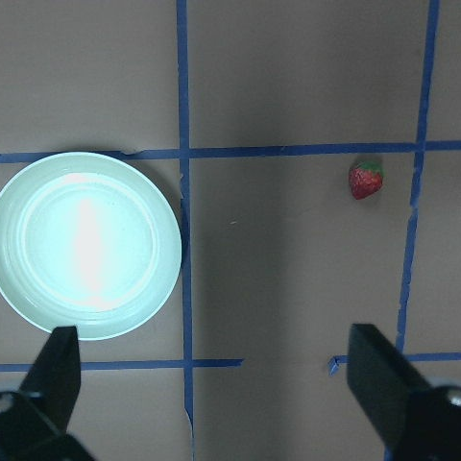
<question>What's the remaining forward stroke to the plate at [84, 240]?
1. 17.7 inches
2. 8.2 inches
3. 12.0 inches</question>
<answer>3. 12.0 inches</answer>
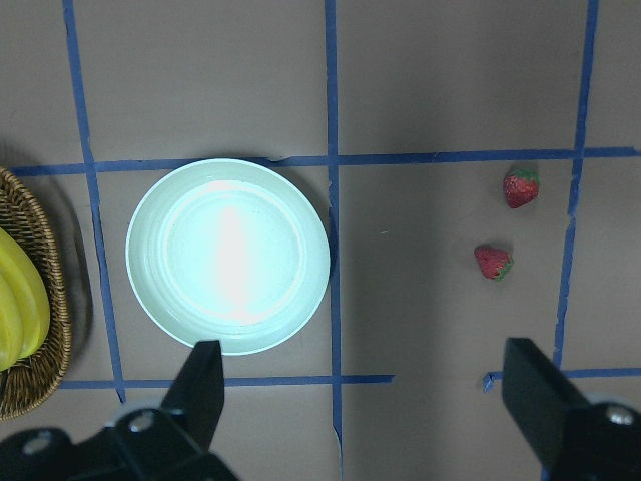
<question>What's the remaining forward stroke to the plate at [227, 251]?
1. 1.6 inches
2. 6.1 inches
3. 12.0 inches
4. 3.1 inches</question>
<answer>3. 12.0 inches</answer>
